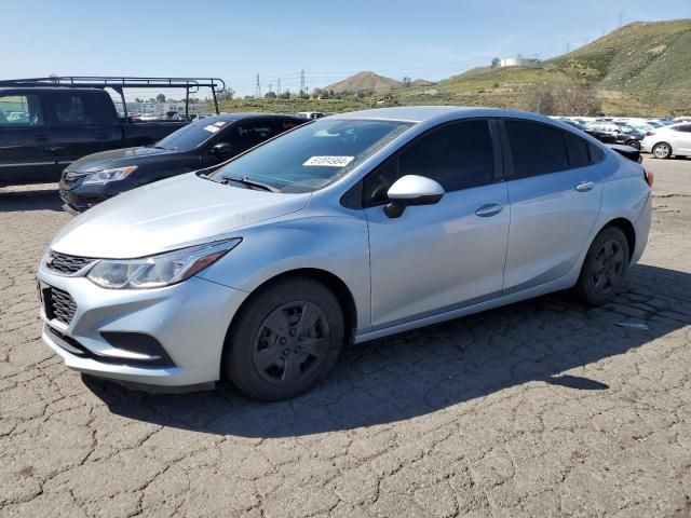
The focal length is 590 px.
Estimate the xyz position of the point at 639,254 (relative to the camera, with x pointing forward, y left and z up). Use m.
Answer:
(5.17, -2.56, 0.04)

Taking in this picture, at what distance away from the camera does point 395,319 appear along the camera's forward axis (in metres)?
3.66

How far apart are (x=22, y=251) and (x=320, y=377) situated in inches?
188

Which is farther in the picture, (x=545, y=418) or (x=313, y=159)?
(x=313, y=159)

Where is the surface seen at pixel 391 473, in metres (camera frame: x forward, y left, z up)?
(2.71, -0.21, -0.98)

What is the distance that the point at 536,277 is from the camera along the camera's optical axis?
14.3 feet

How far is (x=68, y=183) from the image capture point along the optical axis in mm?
7832

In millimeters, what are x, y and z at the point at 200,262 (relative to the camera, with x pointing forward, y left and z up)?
(2938, 717, -19)

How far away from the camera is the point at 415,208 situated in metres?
3.62

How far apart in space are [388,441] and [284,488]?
1.98ft

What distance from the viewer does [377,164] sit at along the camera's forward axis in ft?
11.7

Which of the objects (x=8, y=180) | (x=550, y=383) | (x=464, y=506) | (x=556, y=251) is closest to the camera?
(x=464, y=506)

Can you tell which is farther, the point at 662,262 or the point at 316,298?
the point at 662,262

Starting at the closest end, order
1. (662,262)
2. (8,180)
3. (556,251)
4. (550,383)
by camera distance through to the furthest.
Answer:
(550,383) → (556,251) → (662,262) → (8,180)

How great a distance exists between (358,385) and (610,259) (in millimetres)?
2640

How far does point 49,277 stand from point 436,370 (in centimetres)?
233

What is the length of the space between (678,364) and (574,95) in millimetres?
58204

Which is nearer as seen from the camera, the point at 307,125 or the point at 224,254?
the point at 224,254

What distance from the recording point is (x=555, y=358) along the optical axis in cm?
397

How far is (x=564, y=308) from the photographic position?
4957 mm

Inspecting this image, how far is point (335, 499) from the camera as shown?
2.54m

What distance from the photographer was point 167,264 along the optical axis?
293 centimetres

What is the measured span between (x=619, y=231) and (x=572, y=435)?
242cm
